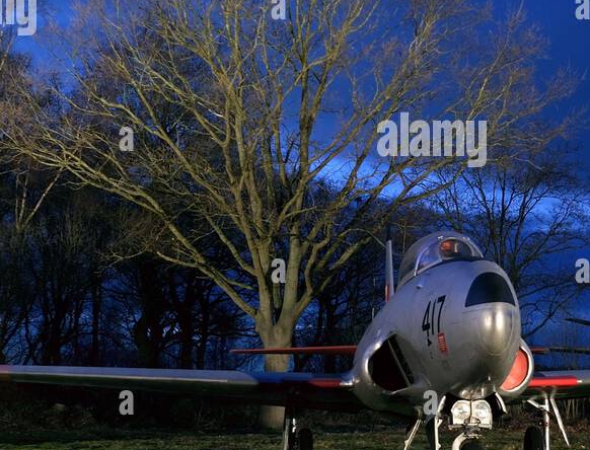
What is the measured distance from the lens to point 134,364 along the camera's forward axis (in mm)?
53710

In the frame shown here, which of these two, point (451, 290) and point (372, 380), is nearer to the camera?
point (451, 290)

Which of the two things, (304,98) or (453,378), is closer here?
(453,378)

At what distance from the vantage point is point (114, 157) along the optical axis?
1266 inches

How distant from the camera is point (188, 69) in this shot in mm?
37434

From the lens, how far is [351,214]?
33431mm

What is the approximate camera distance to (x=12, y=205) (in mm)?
43710

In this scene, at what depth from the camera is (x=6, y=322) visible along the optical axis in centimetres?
4184

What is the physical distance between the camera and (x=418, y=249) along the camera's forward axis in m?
14.4

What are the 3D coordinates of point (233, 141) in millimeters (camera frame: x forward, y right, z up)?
(32796, -1805, 2507)

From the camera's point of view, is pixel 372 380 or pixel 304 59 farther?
pixel 304 59

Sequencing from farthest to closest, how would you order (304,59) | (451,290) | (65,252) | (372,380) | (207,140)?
(65,252) > (207,140) > (304,59) > (372,380) > (451,290)

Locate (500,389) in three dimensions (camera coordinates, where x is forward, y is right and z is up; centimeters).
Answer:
(1380, 263, -212)

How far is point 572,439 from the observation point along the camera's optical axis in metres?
25.3

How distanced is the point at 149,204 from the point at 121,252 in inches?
270

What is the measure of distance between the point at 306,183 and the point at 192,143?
24.2 feet

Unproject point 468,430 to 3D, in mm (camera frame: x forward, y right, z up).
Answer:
(12584, 2027, -2398)

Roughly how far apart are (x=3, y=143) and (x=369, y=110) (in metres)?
11.7

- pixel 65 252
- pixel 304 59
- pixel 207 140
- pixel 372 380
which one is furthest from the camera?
pixel 65 252

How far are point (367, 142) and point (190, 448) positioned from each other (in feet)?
36.6

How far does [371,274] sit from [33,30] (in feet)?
82.9

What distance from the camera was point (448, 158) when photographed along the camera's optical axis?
103ft

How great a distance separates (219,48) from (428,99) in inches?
248
